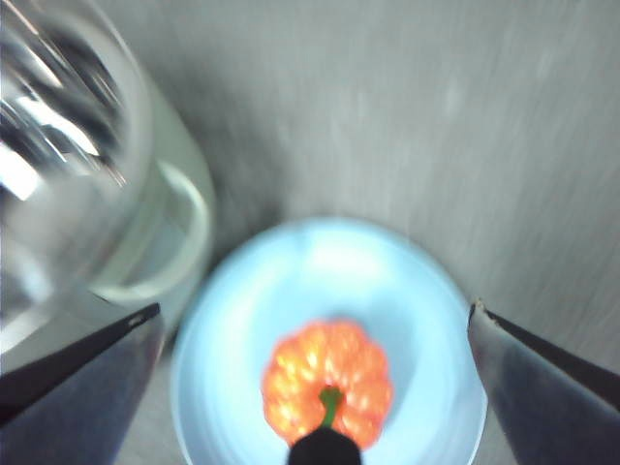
Teleop check: in the wrist view, should I jog up or down to line up with the curved green stem seen at (330,396), and how far? Answer: Down by 100 millimetres
To aim at the lid seen at (74,110), where should the TCP go, across and up or down? Answer: Left by 181 millimetres / up by 38 millimetres
Shift needed to aim at the pumpkin seen at (325,378), excluding any forward motion? Answer: Right by 5 millimetres / down by 93 millimetres
Distance from the end of the fingers to the blue plate seen at (304,271), please. Answer: 193 millimetres
Measure the sideways offset of the curved green stem seen at (330,396) from the jaws. Answer: Right by 7 millimetres
